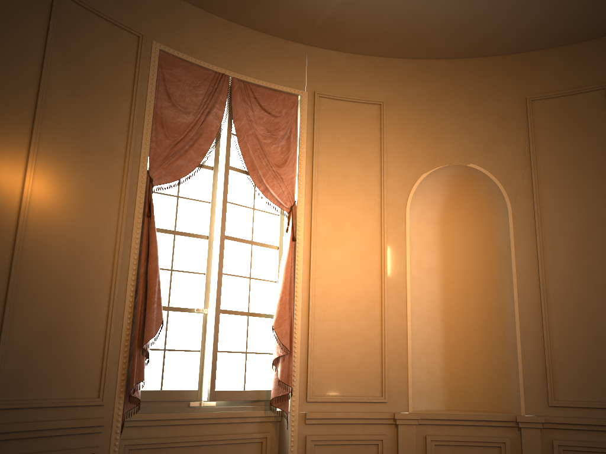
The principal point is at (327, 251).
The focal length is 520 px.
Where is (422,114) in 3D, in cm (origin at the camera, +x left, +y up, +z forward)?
(-92, 132, 508)

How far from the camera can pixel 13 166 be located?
10.7 ft

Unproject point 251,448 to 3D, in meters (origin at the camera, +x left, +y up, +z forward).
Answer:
(0.62, -1.62, 4.30)

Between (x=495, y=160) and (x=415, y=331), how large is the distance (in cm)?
176

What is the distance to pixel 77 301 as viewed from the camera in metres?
3.48

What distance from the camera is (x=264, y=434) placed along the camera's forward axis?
435cm

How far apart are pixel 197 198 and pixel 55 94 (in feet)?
4.32

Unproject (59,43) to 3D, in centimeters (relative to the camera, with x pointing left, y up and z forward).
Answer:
(183, 143, 360)

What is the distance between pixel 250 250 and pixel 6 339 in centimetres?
197

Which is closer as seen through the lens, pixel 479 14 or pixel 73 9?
pixel 73 9

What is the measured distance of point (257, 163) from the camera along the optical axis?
4527mm

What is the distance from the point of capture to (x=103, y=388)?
351 centimetres

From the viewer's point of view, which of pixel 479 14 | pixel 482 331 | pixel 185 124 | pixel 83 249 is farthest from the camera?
pixel 482 331

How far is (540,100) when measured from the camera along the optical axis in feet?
16.2

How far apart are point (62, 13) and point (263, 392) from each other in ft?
10.5

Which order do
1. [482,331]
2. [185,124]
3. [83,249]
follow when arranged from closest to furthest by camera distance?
[83,249] < [185,124] < [482,331]

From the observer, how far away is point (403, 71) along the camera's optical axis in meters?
5.18

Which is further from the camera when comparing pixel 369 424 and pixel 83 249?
pixel 369 424

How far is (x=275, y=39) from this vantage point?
4.90m

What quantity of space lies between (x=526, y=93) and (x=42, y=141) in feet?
13.6

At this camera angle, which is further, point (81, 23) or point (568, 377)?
point (568, 377)

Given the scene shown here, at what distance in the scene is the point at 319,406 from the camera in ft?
14.2

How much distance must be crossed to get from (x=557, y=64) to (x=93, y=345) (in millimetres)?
4665
